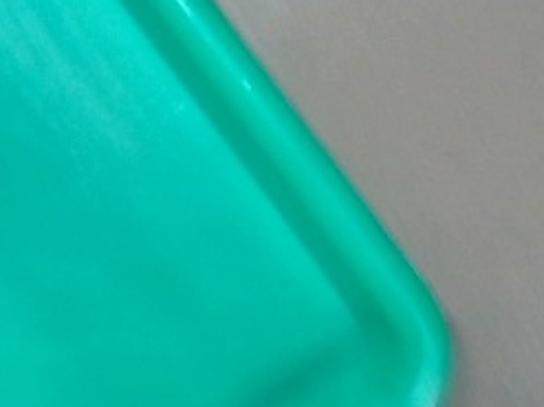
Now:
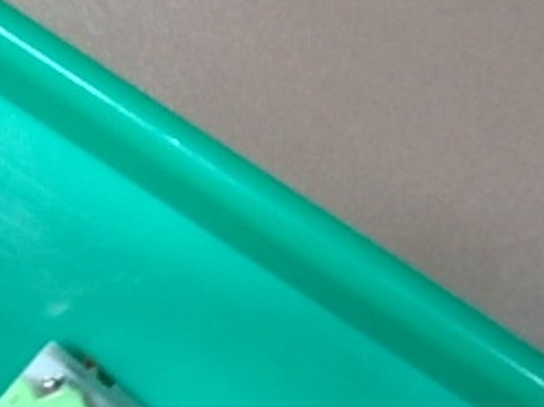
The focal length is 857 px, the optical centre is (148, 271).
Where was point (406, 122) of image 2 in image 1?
out of view
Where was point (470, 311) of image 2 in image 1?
[257, 77]
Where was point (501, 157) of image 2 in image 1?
out of view
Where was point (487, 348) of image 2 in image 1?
[260, 114]
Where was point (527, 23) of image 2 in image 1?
out of view
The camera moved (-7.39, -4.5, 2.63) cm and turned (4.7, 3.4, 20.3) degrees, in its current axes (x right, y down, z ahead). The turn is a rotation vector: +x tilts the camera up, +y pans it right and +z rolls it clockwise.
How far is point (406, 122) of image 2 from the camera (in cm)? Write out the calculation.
In image 1: out of view, so can't triangulate
Depth by eye ≈ 21.3 cm
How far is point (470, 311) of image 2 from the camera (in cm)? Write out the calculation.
In image 1: (257, 77)
Lens distortion: small
Corrected for the turn = (257, 77) rotated by (-4.7, -3.4, -20.3) degrees = (145, 133)
Parallax in x = 145 − 470 = -325 px
Pixels from centre = 145 − 148 = -3 px
Depth = (focal length × move right − pixels from centre × move ahead) ÷ parallax = (857 × (-7.39) − (-3) × 2.63) ÷ (-325) = (-6333.23 − (-7.89)) ÷ (-325) = -6325.34 ÷ (-325) = 19.5 cm
